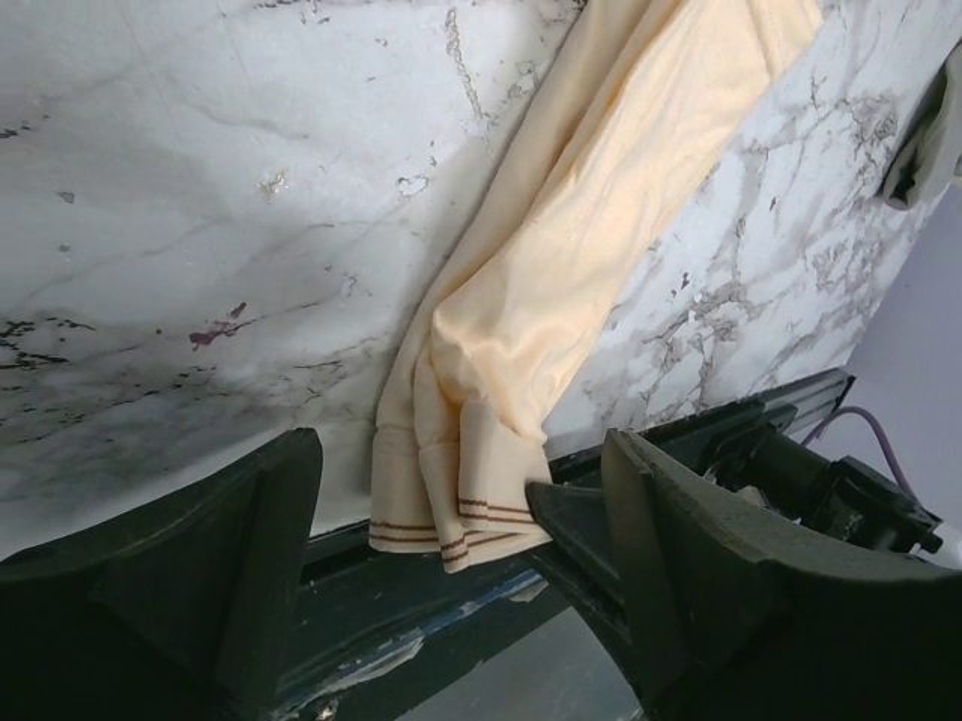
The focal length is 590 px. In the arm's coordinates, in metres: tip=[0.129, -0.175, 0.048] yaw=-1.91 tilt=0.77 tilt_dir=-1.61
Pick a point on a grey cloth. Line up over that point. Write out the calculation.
Grey cloth: pixel (926, 164)
Where the gripper would land: (372, 372)
Gap right in the image ≈ 0.441 m
Gap up in the image ≈ -0.034 m (as if seen from straight overhead; perspective puts the point's pixel above the landing spot)
Image right, in the arm's axes = (cos(yaw), sin(yaw)) = (cos(-1.91), sin(-1.91)) = (-0.333, -0.943)
Image up, in the arm's axes = (-sin(yaw), cos(yaw)) = (0.943, -0.333)
Move = gap right × image right + gap up × image up = 0.441 × (-0.333, -0.943) + (-0.034) × (0.943, -0.333) = (-0.179, -0.405) m
Goal = tip + move = (0.129, -0.175) + (-0.179, -0.405) = (-0.050, -0.580) m
Distance to move = √((-0.179)² + (-0.405)²) = 0.443 m
Lined up already (within 0.02 m)? 0.443 ≥ 0.02, so no
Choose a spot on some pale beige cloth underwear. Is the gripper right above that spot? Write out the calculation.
Pale beige cloth underwear: pixel (653, 83)
Where the gripper would land: (372, 372)
Gap right in the image ≈ 0.090 m
Gap up in the image ≈ 0.068 m
Image right, in the arm's axes = (cos(yaw), sin(yaw)) = (cos(-1.91), sin(-1.91)) = (-0.333, -0.943)
Image up, in the arm's axes = (-sin(yaw), cos(yaw)) = (0.943, -0.333)
Move = gap right × image right + gap up × image up = 0.090 × (-0.333, -0.943) + 0.068 × (0.943, -0.333) = (0.034, -0.108) m
Goal = tip + move = (0.129, -0.175) + (0.034, -0.108) = (0.163, -0.283) m
Distance to move = √(0.034² + (-0.108)²) = 0.113 m
Lined up (within 0.02 m)? 0.113 ≥ 0.02, so no
